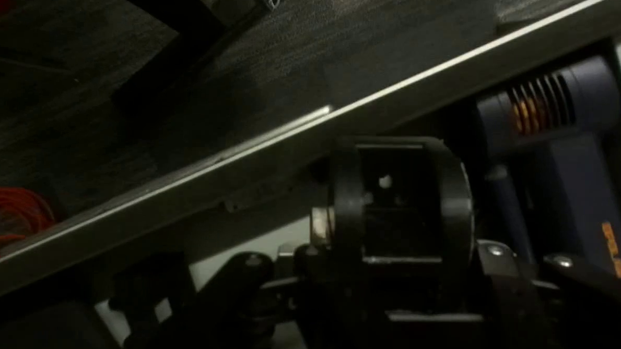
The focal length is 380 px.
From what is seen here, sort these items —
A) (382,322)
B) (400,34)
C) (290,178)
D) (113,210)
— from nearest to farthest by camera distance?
(382,322) < (113,210) < (290,178) < (400,34)

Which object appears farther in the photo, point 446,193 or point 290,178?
point 290,178

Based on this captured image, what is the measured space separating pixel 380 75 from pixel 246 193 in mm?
846

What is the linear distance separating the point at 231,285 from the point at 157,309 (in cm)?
20.7

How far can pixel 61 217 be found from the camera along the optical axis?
1.071m

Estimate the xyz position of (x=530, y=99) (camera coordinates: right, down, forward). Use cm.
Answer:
(11.6, -4.0, 20.2)

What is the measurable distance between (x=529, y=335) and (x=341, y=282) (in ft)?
0.141

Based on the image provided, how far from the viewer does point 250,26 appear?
99.5 cm

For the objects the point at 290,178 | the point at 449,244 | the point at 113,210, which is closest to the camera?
the point at 449,244

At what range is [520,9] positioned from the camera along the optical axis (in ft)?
3.267

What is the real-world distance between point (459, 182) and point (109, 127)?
108.8 centimetres

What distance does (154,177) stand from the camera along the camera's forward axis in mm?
1058

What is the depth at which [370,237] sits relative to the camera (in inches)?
5.28

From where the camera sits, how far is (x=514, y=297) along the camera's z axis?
94 millimetres

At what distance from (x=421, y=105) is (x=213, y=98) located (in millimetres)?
912

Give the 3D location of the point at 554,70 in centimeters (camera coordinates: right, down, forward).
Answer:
(12.7, -5.5, 20.0)

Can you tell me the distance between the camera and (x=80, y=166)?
41.36 inches

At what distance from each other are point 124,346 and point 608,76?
1.140 feet

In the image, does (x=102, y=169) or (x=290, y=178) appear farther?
(x=102, y=169)

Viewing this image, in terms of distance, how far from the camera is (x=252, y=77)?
3.337 ft

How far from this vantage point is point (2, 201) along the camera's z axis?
3.434ft

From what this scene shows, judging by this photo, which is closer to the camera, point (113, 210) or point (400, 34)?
point (113, 210)

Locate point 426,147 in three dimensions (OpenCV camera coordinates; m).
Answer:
(0.044, -0.010, 0.146)
